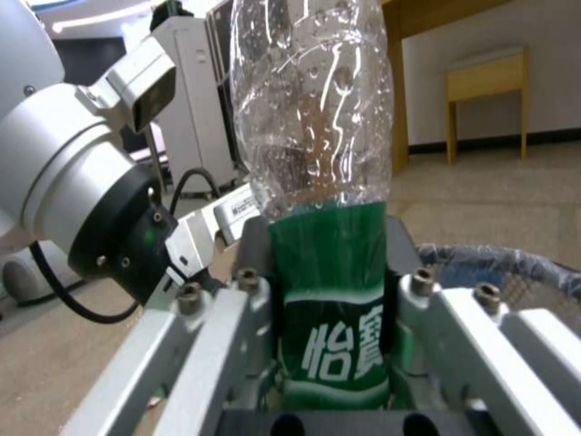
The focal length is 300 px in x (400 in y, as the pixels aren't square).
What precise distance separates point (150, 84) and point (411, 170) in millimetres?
1722

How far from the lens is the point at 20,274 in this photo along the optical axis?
1427 millimetres

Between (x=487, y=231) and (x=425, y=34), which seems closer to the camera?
(x=487, y=231)

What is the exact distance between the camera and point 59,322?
1.22 metres

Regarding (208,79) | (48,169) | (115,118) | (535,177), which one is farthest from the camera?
(208,79)

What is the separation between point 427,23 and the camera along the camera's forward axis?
64.32 inches

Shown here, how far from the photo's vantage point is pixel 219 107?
242.9 centimetres

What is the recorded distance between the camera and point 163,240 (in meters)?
0.20

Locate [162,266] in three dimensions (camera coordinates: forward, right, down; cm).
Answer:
(19.5, -8.6, 2.4)

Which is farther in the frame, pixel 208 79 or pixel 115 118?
pixel 208 79

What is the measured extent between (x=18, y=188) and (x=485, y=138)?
79.87 inches

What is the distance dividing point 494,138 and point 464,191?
1.997 feet

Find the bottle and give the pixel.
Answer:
(330, 302)

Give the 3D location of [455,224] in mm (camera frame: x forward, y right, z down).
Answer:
(1063, 592, 19)

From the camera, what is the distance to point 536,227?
0.92m

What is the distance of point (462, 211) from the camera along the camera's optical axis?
1.14 meters

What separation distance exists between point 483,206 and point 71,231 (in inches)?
50.88

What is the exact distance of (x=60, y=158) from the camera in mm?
176
